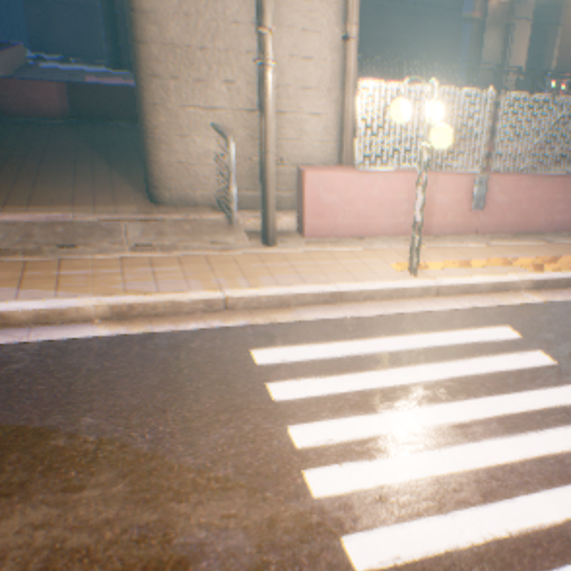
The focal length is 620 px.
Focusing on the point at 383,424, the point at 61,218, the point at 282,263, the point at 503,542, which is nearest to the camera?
the point at 503,542

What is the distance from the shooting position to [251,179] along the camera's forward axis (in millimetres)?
10948

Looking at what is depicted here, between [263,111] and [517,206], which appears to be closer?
[263,111]

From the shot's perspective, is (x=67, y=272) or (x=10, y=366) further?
(x=67, y=272)

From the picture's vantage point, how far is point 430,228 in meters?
10.3

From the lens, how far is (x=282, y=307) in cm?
780

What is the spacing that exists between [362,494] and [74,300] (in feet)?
14.1

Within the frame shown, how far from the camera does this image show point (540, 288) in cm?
860

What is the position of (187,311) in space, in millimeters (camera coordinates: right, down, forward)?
(-1047, 362, 7554)

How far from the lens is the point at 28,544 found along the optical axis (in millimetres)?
4071

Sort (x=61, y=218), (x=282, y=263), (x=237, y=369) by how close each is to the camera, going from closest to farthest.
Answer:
(x=237, y=369) → (x=282, y=263) → (x=61, y=218)

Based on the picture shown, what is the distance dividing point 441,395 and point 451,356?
920 mm

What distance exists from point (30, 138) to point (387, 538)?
14438mm

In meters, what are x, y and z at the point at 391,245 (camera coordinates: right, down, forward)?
(1.70, -0.58, 9.82)

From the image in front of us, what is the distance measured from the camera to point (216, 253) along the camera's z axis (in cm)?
918

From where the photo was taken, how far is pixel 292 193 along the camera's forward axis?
11158 mm

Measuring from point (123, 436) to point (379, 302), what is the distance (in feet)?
12.8

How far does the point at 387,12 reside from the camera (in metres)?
52.5

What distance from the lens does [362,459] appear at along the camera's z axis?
4819 millimetres

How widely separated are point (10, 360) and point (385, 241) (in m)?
5.55

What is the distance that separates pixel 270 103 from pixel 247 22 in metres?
2.02

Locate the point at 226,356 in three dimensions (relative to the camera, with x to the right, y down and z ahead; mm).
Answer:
(-558, 767, 6605)

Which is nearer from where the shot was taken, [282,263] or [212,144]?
[282,263]
